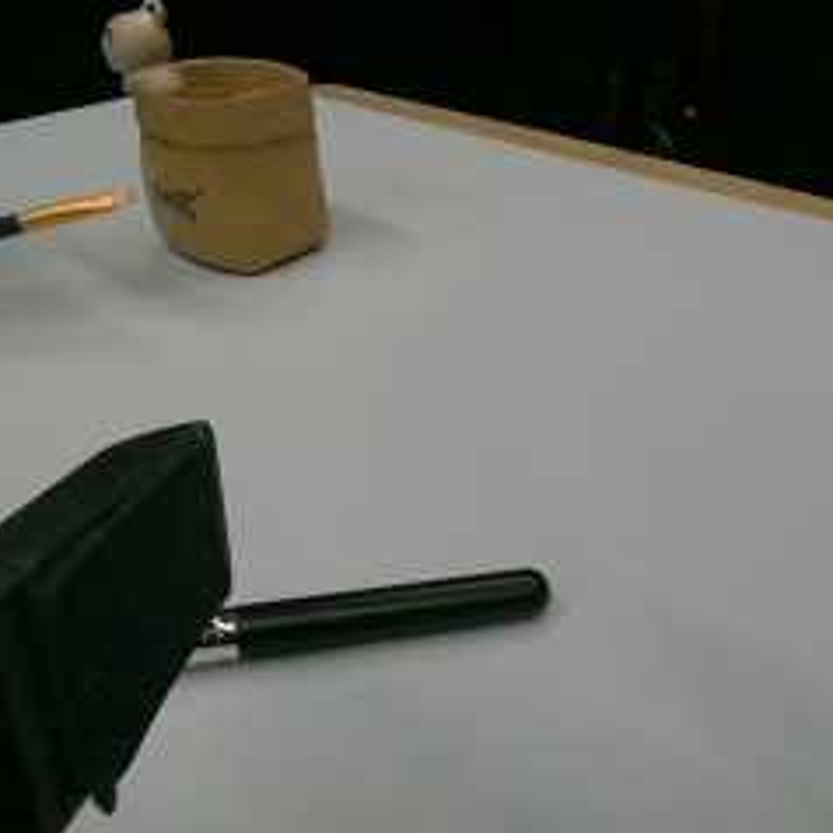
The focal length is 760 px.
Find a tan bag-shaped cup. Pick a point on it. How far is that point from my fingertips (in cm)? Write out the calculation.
Where the fingertips would meet: pixel (576, 464), depth: about 11.2 cm
Tan bag-shaped cup: pixel (232, 169), depth: about 31.7 cm
Ahead = object depth - fingertip depth = 31.7 - 11.2 = 20.5 cm
Right of the fingertips: about -12.7 cm
Down from the fingertips: about -11.1 cm
Total distance = sqrt(ahead^2 + right^2 + down^2) = sqrt(20.5^2 + (-12.7)^2 + (-11.1)^2) = 26.5 cm
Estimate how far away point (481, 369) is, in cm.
28.3
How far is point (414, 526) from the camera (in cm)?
21.5
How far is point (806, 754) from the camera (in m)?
0.16
